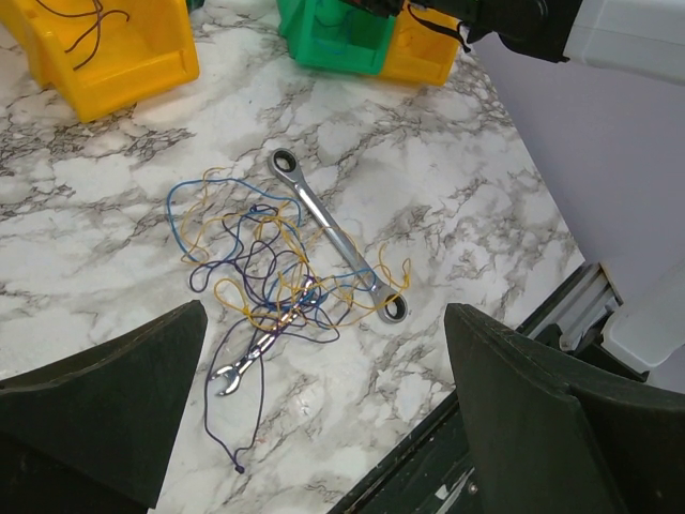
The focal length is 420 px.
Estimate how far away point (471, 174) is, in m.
0.631
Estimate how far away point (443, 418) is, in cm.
48.0
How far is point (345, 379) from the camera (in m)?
0.426
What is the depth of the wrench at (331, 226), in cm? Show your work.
Actual span ≈ 23.3 cm
Opposite edges: (274, 151), (401, 320)
Apparent span = √((401 − 274)² + (320 − 151)²) = 211 px
Distance = focal length × actual span / apparent span = 420 × 23.3 / 211 = 46.4 cm
